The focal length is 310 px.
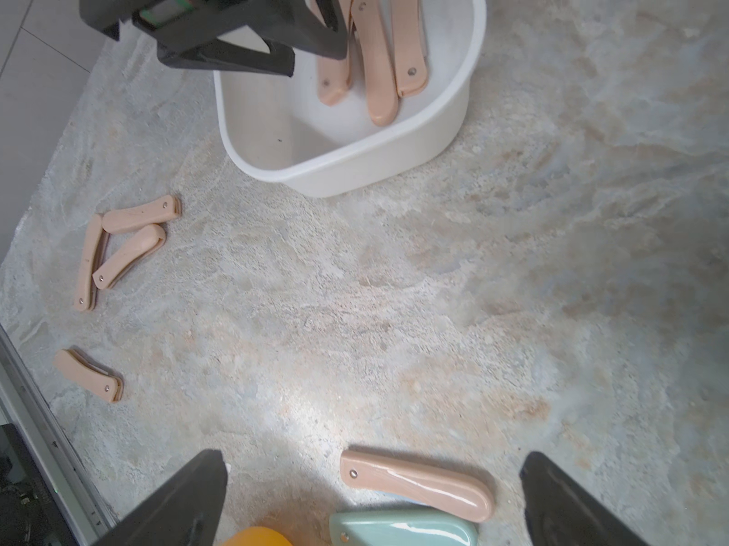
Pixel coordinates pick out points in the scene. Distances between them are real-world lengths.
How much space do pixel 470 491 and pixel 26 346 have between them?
0.53 m

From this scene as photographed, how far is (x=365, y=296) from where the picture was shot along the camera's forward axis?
0.759 ft

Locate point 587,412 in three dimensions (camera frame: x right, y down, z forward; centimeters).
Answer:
(13.0, 7.6, 17.2)

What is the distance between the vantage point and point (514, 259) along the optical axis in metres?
0.20

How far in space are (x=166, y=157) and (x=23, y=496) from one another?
37.1 cm

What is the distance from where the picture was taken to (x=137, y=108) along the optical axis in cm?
35.8

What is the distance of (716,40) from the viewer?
174 mm

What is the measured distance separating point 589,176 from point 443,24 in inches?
5.63

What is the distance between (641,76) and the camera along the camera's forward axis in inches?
7.27

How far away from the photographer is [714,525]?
147 mm

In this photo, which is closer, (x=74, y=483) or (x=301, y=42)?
(x=301, y=42)

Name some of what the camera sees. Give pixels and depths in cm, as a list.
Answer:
- pink knife [418, 482]: 19.3 cm

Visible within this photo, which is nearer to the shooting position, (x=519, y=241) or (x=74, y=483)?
(x=519, y=241)

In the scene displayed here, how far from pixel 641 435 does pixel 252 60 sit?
11.92 inches

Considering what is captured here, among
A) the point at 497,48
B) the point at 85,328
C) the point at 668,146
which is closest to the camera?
the point at 668,146

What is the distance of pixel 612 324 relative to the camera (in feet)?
0.57

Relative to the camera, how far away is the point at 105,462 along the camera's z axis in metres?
0.31

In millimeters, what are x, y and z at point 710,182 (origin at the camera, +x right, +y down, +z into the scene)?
(189, -46, 166)
